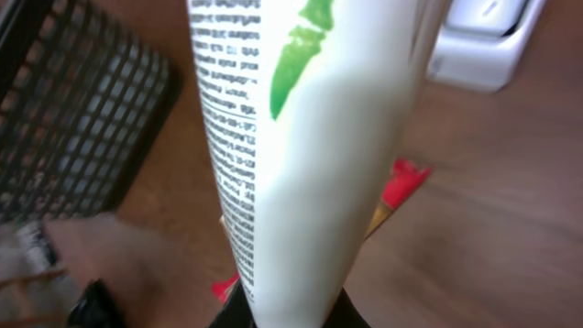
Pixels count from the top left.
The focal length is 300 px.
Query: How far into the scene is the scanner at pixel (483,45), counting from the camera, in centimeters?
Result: 29.5cm
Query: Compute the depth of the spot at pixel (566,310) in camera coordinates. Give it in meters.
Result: 0.270m
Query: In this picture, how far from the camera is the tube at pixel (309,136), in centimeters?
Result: 4.7cm
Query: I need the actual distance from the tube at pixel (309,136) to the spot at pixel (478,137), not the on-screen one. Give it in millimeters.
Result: 353mm
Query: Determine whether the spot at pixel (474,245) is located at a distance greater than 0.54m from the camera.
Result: No
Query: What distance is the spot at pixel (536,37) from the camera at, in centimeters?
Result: 32.9cm
